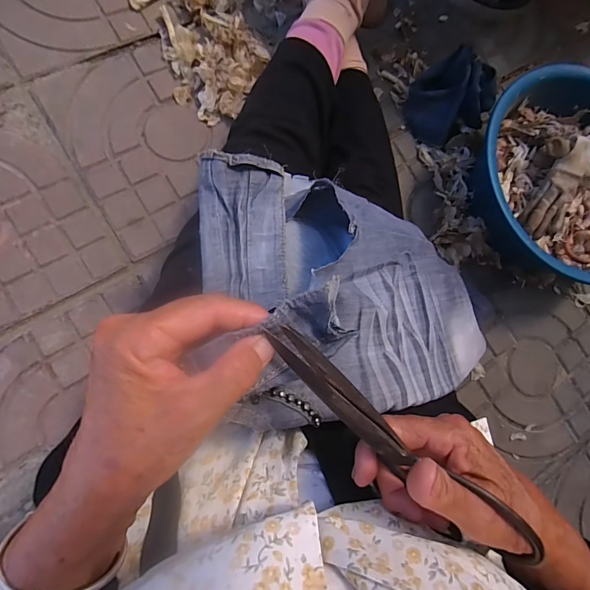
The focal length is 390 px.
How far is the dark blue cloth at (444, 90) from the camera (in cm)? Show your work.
Endpoints: (408, 129), (495, 69)
Actual span ≈ 17.9 cm
Span in pixels = √((495 − 408)² + (129 − 69)²) = 106 px
Depth = focal length × actual span ÷ span in pixels = 390 × 17.9 ÷ 106 = 65.9 cm
